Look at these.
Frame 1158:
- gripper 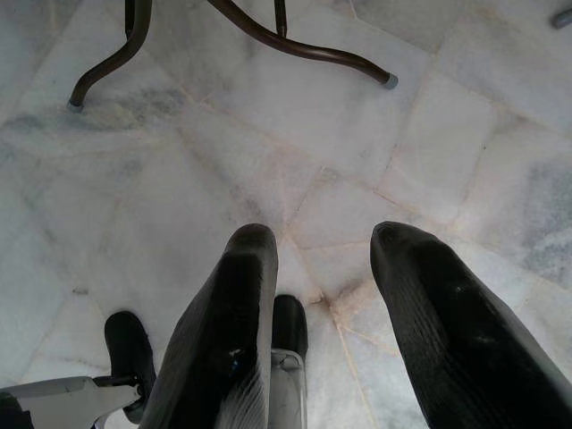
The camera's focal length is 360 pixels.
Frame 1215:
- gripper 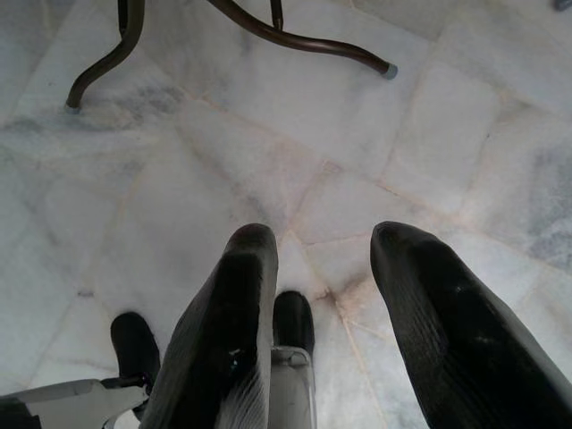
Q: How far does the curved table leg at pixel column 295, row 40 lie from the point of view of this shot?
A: Estimated at 56.8 centimeters.
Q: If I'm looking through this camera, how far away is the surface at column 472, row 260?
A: It's 63.7 centimeters away.
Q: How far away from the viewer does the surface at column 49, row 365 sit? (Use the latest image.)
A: The camera is 67.7 centimeters from the surface at column 49, row 365.
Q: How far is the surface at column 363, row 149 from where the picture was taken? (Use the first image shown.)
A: It's about 68.4 centimeters away.
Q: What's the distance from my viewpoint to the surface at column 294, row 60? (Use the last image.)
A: It's 70.7 centimeters away.
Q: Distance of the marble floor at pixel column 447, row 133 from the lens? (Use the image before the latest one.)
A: 67.8 centimeters, roughly.
